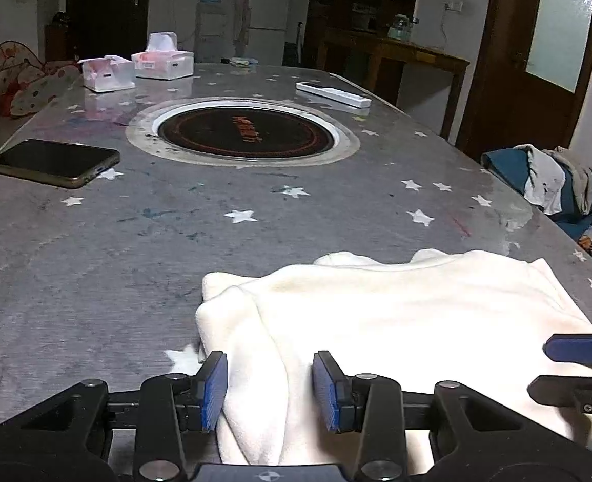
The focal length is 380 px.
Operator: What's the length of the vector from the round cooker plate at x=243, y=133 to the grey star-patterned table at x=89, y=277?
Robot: They're about 32.4 cm apart.
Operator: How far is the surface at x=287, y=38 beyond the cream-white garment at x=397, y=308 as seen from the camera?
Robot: It's 415.5 cm deeper.
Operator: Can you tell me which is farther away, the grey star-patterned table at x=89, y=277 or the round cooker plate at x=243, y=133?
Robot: Probably the round cooker plate.
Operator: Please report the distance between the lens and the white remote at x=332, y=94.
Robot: 70.9 cm from the camera.
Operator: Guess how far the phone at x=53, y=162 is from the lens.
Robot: The phone at x=53, y=162 sits about 33.4 cm away.
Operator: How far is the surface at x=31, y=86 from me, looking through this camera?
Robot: Roughly 245.8 cm from the viewpoint.
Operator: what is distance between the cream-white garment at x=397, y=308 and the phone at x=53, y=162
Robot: Roughly 35.6 cm.
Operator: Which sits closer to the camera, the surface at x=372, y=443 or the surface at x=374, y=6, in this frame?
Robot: Should be the surface at x=372, y=443.
